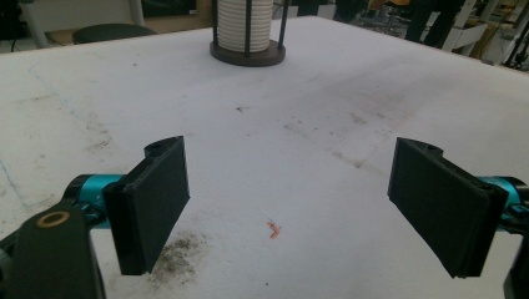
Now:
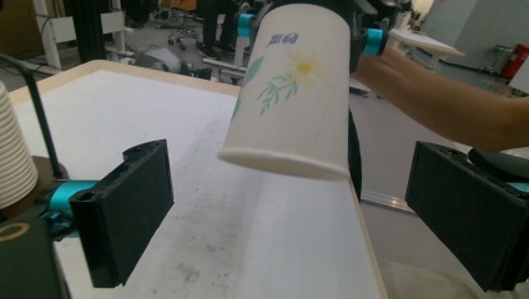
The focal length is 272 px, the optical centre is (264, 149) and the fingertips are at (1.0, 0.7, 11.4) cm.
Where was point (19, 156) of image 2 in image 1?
[265, 32]
